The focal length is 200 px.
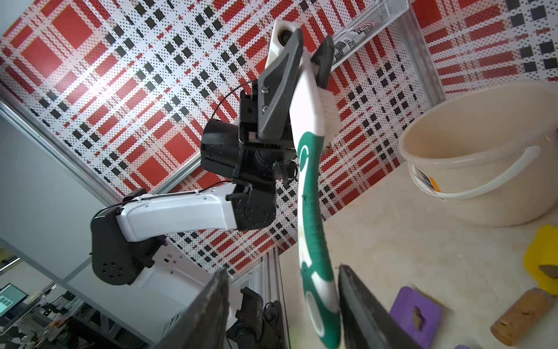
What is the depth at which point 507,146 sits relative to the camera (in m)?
0.259

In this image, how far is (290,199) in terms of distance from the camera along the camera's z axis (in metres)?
0.704

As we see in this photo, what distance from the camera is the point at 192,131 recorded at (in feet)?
1.935

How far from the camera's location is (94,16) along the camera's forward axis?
0.482 m

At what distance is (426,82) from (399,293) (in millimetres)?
596

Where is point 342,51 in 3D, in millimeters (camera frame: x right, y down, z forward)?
(155, -280, 490)

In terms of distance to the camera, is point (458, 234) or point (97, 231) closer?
point (97, 231)

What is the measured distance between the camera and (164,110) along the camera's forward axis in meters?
0.563

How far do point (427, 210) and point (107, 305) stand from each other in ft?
3.761

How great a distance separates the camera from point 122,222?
0.295 meters

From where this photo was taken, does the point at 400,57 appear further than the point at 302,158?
Yes

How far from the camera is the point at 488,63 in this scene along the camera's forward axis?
481mm

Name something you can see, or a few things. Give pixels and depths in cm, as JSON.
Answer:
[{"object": "bucket", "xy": [482, 205], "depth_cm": 32.9}]

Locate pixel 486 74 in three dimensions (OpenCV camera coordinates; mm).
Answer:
(528, -233, 499)

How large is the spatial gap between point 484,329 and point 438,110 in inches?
14.67

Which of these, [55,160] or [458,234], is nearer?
[458,234]

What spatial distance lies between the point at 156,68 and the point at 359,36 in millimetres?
538

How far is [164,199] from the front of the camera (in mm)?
315
